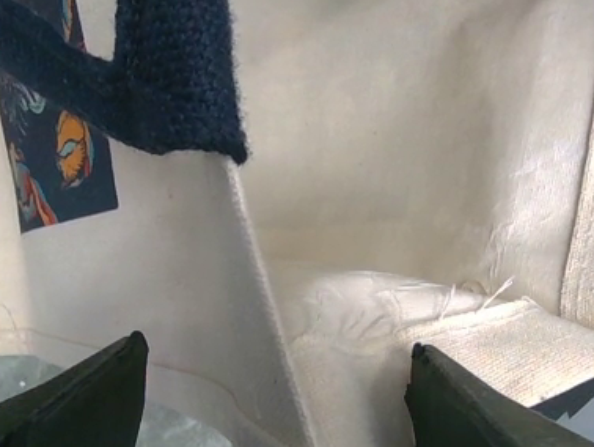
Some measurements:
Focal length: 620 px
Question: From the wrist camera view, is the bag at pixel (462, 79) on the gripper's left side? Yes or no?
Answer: No

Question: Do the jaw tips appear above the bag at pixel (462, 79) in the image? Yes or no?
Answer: No

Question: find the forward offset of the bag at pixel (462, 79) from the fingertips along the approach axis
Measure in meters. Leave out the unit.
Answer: 0.138

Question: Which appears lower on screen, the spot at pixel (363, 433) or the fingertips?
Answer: The spot at pixel (363, 433)

